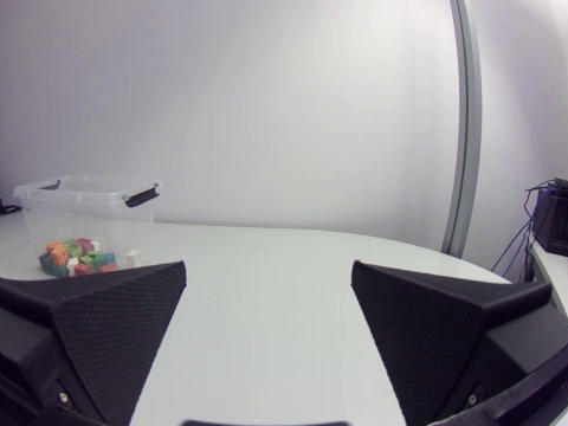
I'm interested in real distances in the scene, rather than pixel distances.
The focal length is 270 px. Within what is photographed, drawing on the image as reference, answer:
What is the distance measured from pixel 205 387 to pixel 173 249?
0.407 metres

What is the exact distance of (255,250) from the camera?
0.635 metres

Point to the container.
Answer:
[82, 187]

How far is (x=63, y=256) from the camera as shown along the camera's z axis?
0.362 metres

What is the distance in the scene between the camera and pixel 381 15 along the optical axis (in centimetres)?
67.4

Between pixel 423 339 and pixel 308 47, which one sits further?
pixel 308 47

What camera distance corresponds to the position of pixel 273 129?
0.754m

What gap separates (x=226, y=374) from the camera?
0.264 meters

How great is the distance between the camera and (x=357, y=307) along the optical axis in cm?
41.7

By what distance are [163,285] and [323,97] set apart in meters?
0.769

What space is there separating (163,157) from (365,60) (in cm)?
69.3

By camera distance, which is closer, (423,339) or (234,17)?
(423,339)

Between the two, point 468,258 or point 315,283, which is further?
point 468,258

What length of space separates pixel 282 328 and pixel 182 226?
511 millimetres

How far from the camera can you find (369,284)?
9.1 cm

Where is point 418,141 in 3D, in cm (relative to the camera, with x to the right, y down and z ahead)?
(45.2, -23.4, 80.0)

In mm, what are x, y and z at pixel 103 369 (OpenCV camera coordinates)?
(-44, 40, 47)

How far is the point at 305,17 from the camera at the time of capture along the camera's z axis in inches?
26.12
